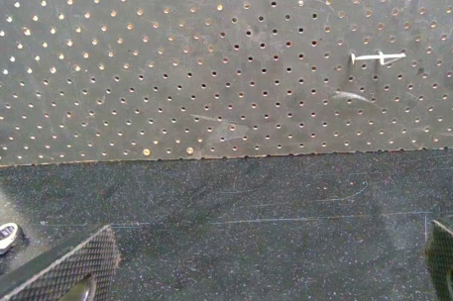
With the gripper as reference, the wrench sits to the left.
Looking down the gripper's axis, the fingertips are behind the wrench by 13 centimeters.
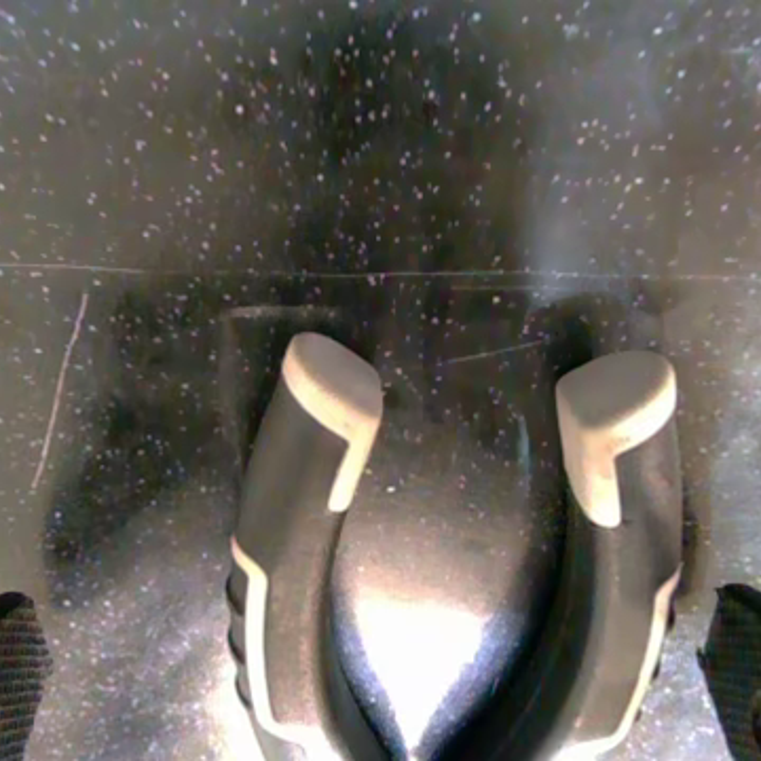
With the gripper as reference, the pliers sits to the right.
